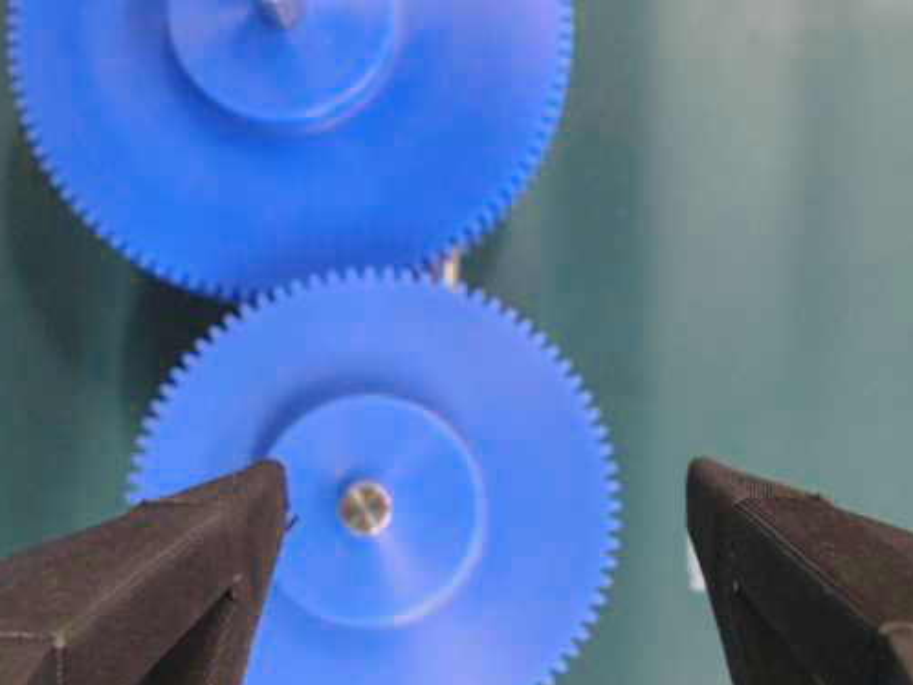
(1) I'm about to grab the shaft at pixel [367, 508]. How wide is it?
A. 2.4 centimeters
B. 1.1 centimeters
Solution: B
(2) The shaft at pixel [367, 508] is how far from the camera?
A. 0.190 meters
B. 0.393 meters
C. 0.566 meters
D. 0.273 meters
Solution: D
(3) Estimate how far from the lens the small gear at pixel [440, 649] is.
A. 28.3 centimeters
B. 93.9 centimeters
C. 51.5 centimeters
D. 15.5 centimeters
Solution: A
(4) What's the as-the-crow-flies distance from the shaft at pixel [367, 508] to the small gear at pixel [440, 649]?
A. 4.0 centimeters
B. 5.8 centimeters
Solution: A
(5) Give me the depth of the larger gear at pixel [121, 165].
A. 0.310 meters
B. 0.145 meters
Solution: A
